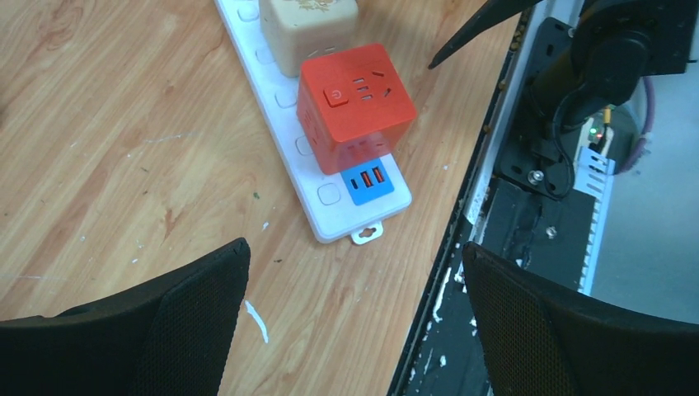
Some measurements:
Between the surface at (477, 225) and the surface at (480, 311), the lens is nearest to the surface at (480, 311).
The estimated depth of the surface at (18, 365) from the camera is 2.0 in.
The direct distance between the surface at (477, 225) and the surface at (91, 208) works out to 12.2 in.
The actual distance between the surface at (480, 311) and the surface at (18, 365) is close to 4.7 in.
The range from the camera to the surface at (138, 101) is 11.3 in.
The surface at (480, 72) appears at a camera distance of 13.9 in.
Looking through the camera, the surface at (280, 208) is about 11.3 in away.
Looking through the camera, the surface at (91, 208) is about 10.3 in away.
